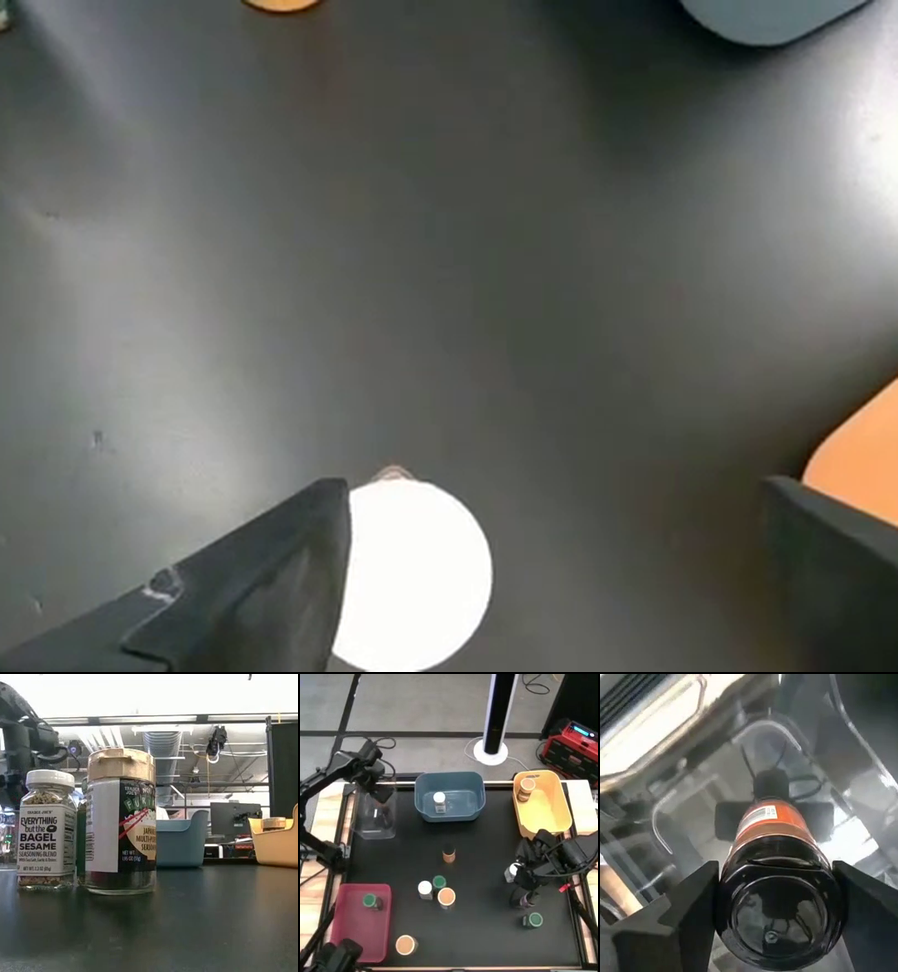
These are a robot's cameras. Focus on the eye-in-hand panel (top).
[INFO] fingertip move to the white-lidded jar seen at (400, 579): 35 mm to the left, 45 mm down, 48 mm forward
